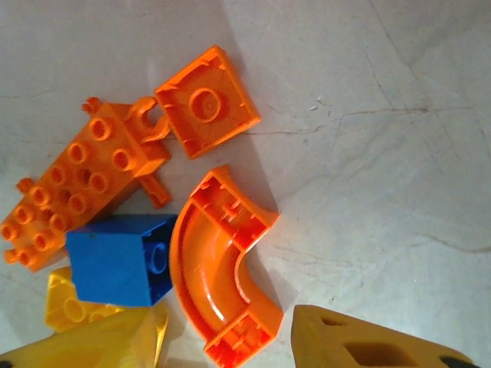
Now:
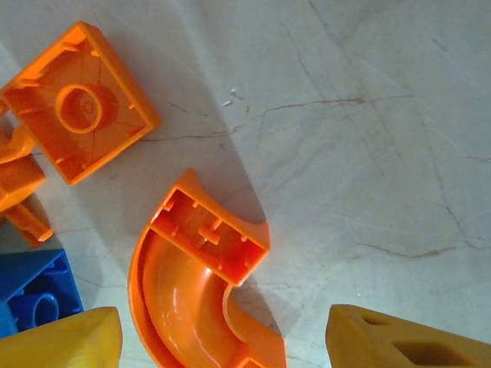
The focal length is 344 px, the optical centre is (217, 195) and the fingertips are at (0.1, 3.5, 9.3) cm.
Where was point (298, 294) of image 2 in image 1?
[359, 273]
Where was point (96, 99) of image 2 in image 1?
[217, 99]
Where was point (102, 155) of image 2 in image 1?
[214, 140]
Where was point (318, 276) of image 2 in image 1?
[379, 258]
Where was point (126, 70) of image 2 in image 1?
[240, 80]
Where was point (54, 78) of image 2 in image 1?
[190, 83]
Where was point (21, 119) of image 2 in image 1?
[165, 110]
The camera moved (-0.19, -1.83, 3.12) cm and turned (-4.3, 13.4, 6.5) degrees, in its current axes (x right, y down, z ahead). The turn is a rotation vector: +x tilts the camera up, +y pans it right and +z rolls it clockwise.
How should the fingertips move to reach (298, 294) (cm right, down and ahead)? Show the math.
Match in image 1: (359, 273)
Lens distortion: small
Corrected for the turn = (359, 273) rotated by (4.3, -13.4, -6.5) degrees = (276, 231)
Shift in y = 231 − 294 = -63 px
Pixels from centre = 231 − 195 = 36 px
Depth = (focal length × move down − pixels from centre × move ahead) / shift = (344 × (-1.83) − 36 × 3.12) / (-63) = (-629.52 − 112.32) / (-63) = -741.84 / (-63) = 11.8 cm
Right of the camera = (x − centre x) × depth / focal length = (298 − 217) × 11.8 / 344 = 2.8 cm
Down from the camera = (y − centre y) × depth / focal length = (294 − 195) × 11.8 / 344 = 3.4 cm
Offset = (right, down, depth) − fingertips = (2.8, 3.4, 11.8) − (0.1, 3.5, 9.3) = (2.7, -0.1, 2.5) cm
Would the fingertips close on that exact spot? no
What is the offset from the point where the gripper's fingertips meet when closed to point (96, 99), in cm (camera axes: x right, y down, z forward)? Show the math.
Match in image 1: (217, 99)
Lens distortion: small
Corrected for the turn = (217, 99) rotated by (4.3, -13.4, -6.5) degrees = (121, 72)
Shift in y = 72 − 99 = -27 px
Pixels from centre = 72 − 195 = -123 px
Depth = (focal length × move down − pixels from centre × move ahead) / shift = (344 × (-1.83) − (-123) × 3.12) / (-27) = (-629.52 − (-383.76)) / (-27) = -245.76 / (-27) = 9.1 cm
Right of the camera = (x − centre x) × depth / focal length = (96 − 217) × 9.1 / 344 = -3.2 cm
Down from the camera = (y − centre y) × depth / focal length = (99 − 195) × 9.1 / 344 = -2.5 cm
Offset = (right, down, depth) − fingertips = (-3.2, -2.5, 9.1) − (0.1, 3.5, 9.3) = (-3.3, -6.0, -0.2) cm
Would the fingertips close on that exact spot? no
